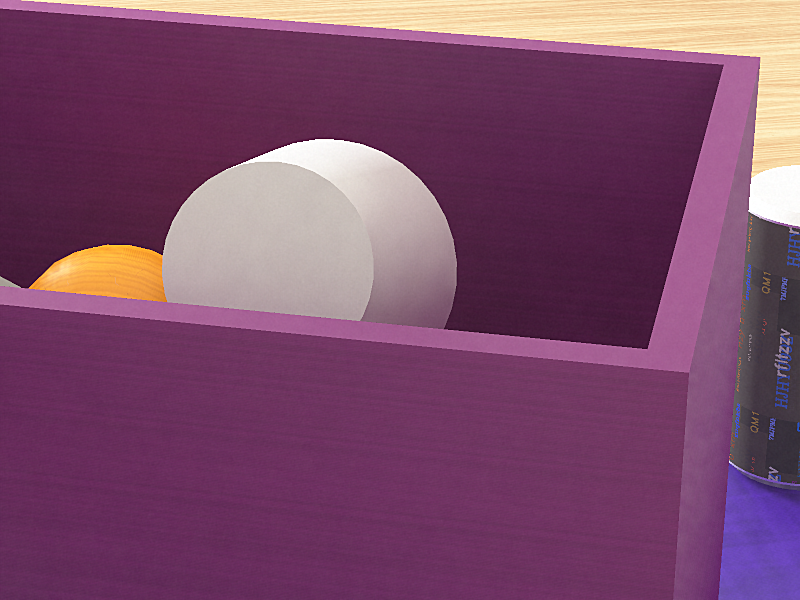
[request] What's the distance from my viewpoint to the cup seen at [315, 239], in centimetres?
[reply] 69.9 cm
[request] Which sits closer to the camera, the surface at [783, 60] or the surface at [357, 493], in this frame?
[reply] The surface at [357, 493]
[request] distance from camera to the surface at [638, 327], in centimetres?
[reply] 88.8 cm
